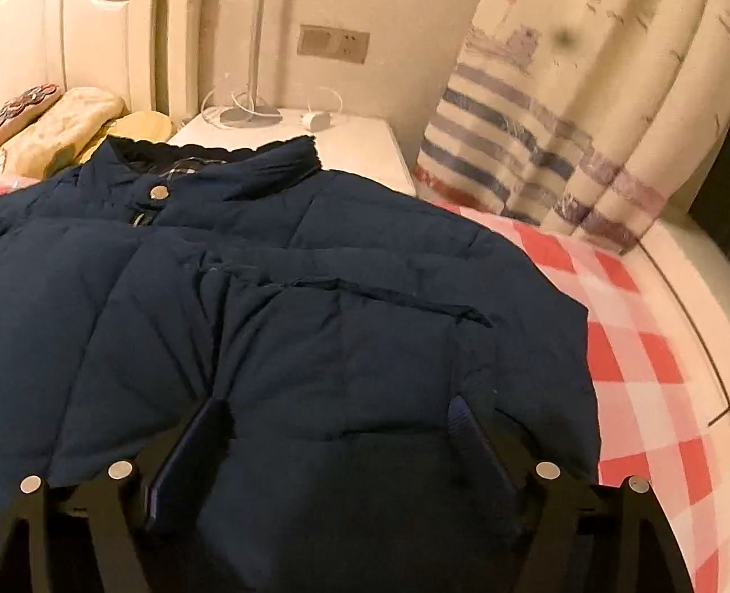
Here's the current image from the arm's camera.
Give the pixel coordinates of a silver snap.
column 158, row 193

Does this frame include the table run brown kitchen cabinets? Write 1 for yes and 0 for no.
0

